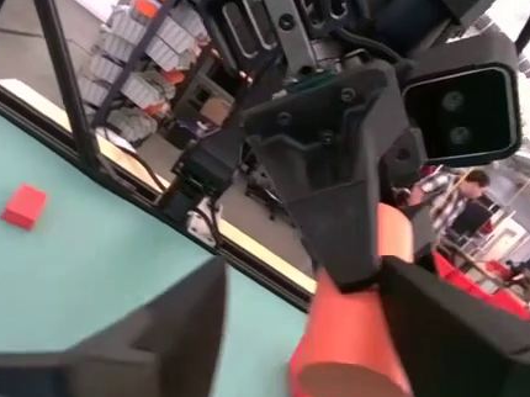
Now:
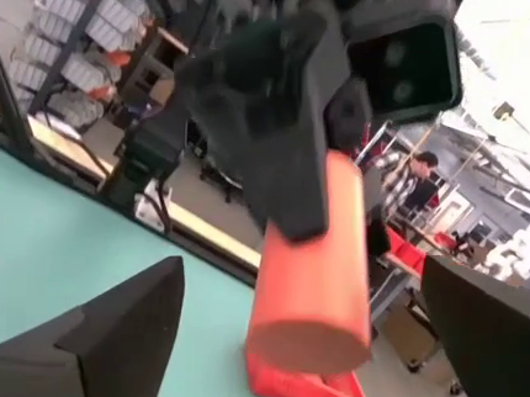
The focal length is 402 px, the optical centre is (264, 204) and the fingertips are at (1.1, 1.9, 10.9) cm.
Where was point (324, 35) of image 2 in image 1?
[384, 91]
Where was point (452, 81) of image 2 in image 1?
[511, 129]
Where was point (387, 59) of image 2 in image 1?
[445, 103]
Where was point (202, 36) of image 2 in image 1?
[266, 74]
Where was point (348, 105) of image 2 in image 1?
[403, 148]
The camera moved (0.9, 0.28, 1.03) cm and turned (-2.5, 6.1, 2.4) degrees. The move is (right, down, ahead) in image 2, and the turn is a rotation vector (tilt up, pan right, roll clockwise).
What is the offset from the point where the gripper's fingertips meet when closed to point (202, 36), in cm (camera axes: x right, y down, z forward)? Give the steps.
In image 1: (266, 74)
Lens distortion: small
Without the rotation = (266, 74) rotated by (2.5, -6.1, -2.4) degrees = (217, 54)
Disparity in y = 54 - 36 = 18 px
Pixels from centre = 54 - 204 = -150 px
Depth = (focal length · move down - pixels from centre · move ahead) / disparity = (402 · 0.28 - (-150) · 1.03) / 18 = (112.56 - (-154.5)) / 18 = 267.06 / 18 = 14.8 cm
Right of the camera = (x - centre x) · depth / focal length = (202 - 264) · 14.8 / 402 = -2.3 cm
Down from the camera = (y - centre y) · depth / focal length = (36 - 204) · 14.8 / 402 = -6.2 cm
Offset = (right, down, depth) - fingertips = (-2.3, -6.2, 14.8) - (1.1, 1.9, 10.9) = (-3.4, -8.1, 3.9) cm
Between the fingers? no
